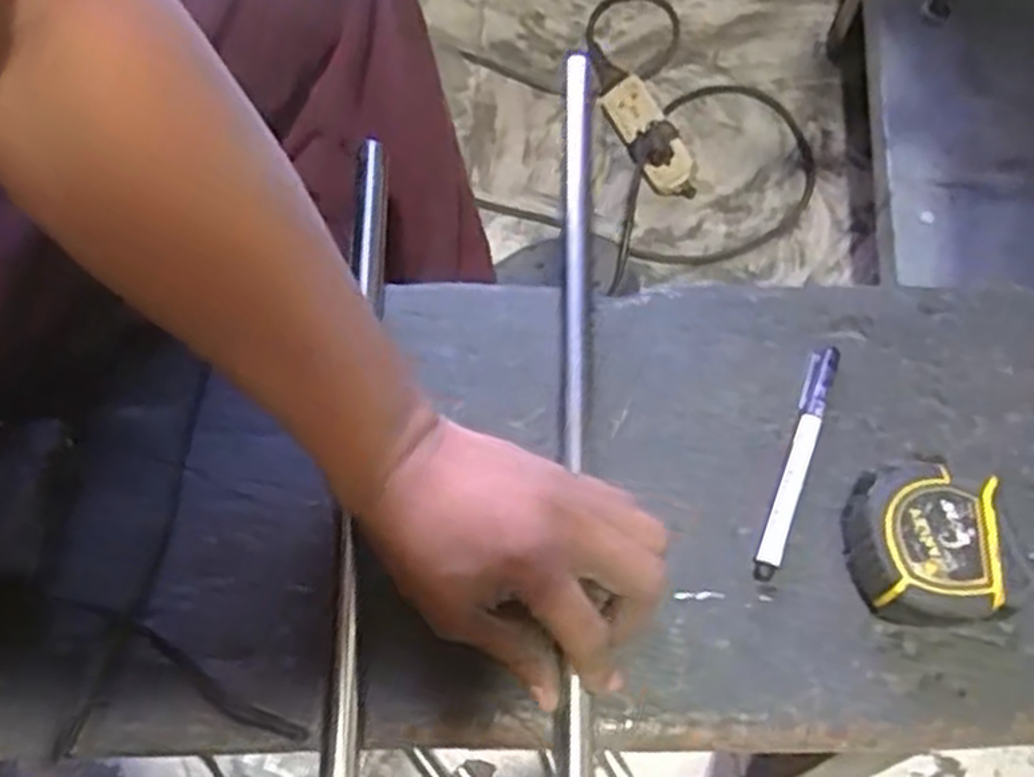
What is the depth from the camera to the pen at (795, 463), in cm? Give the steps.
Edge pixels: (829, 345), (762, 582)
Real size across the line of sight ≈ 13.0 cm
Apparent size = √((829 − 762)² + (582 − 345)²) = 246 px
Focal length ≈ 970 px
Depth = focal length × real size / apparent size = 970 × 13.0 / 246 = 51.3 cm
